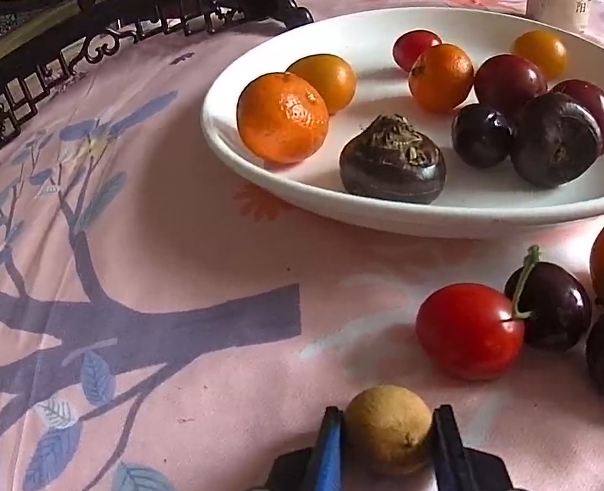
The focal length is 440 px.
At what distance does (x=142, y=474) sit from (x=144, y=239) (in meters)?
0.11

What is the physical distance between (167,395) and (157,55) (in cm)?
41.5

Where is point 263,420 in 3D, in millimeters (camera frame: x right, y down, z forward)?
(-13, 54, 130)

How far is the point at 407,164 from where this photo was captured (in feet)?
0.52

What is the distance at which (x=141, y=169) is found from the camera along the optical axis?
0.813ft

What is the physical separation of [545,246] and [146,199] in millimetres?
194

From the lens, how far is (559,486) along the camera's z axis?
3.71 inches

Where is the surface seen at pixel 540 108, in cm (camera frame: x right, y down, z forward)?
(9.6, -6.1, 15.8)

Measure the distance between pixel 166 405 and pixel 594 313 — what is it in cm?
15.5

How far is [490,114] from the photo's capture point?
173 millimetres

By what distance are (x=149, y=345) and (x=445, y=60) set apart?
195 millimetres

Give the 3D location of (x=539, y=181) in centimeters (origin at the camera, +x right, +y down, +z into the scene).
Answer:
(9.9, -3.0, 16.6)

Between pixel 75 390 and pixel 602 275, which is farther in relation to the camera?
pixel 75 390

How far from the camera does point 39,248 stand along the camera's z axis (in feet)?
0.75

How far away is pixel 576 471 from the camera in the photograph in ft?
0.31

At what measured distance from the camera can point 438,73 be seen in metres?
0.21

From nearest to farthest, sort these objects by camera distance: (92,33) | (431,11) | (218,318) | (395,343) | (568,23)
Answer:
(395,343)
(218,318)
(431,11)
(568,23)
(92,33)

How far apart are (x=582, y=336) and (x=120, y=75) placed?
47.4 cm

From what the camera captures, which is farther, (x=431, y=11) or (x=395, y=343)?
(x=431, y=11)

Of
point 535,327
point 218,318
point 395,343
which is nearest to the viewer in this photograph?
point 535,327

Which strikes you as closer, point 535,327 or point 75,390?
point 535,327

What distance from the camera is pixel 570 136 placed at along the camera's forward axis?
0.496 ft

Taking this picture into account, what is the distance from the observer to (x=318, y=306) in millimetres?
156
